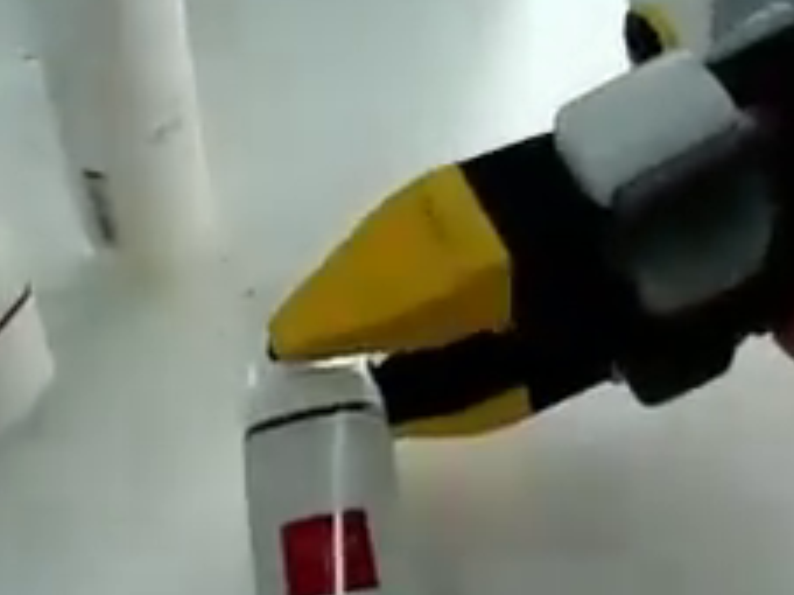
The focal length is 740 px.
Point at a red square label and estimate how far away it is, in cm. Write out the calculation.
Pixel: (327, 547)
Edges: (283, 563), (373, 549)
Apparent size = √((373 − 283)² + (563 − 549)²) = 91 px
Real size ≈ 1.4 cm
Depth = focal length × real size / apparent size = 740 × 1.4 / 91 = 11.4 cm
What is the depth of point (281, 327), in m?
0.135
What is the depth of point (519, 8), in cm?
45.9
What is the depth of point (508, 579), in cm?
16.4
